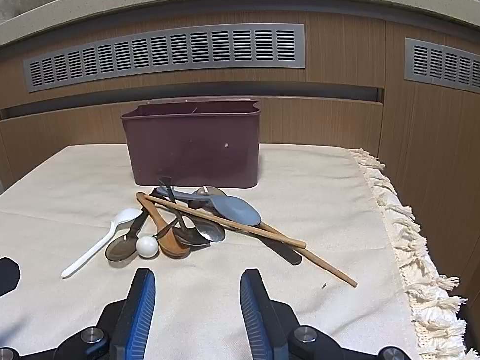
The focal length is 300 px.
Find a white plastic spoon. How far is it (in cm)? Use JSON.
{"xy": [127, 214], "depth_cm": 35.9}
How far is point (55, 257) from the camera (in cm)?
30.3
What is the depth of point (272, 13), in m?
0.43
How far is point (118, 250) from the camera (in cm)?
29.9
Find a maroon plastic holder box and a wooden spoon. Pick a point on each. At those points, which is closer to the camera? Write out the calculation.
Maroon plastic holder box: at (198, 143), depth ≈ 38.5 cm
Wooden spoon: at (171, 247), depth ≈ 30.1 cm
Depths: 30.1 < 38.5
Answer: wooden spoon
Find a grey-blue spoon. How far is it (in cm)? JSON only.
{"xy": [237, 209], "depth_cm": 32.8}
